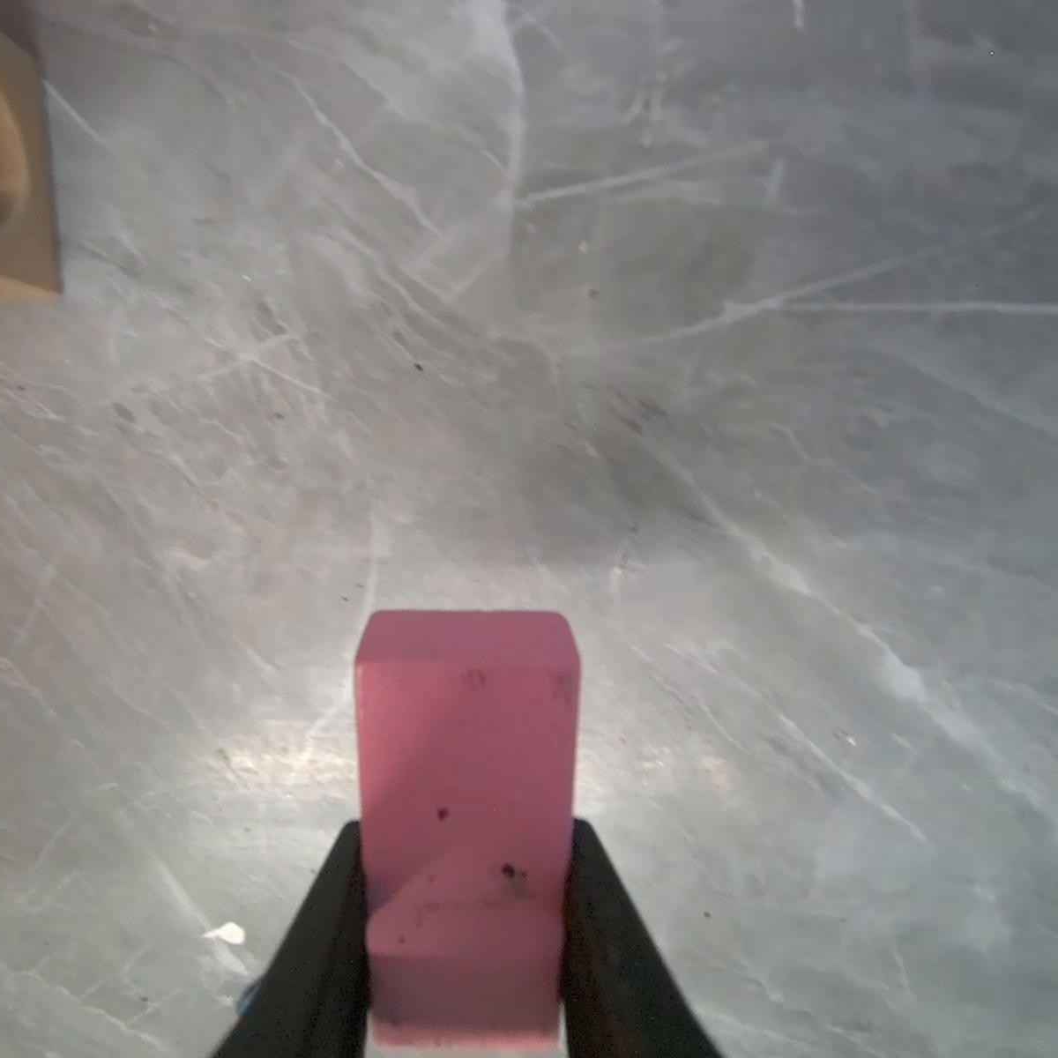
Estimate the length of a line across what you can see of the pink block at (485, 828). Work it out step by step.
Actual span ≈ 2.8 cm
Opposite edges: (361, 826), (570, 830)
Apparent span = sqrt((570 - 361)^2 + (830 - 826)^2) = 209 px
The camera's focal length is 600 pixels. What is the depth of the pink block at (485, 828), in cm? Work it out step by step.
Depth = focal length * actual span / apparent span = 600 * 2.8 / 209 = 8.0 cm
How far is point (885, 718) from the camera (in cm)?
16.5
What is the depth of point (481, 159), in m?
0.16
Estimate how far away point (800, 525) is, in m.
0.16
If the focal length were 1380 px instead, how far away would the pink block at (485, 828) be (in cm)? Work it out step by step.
Depth = focal length * actual span / apparent span = 1380 * 2.8 / 209 = 18.5 cm
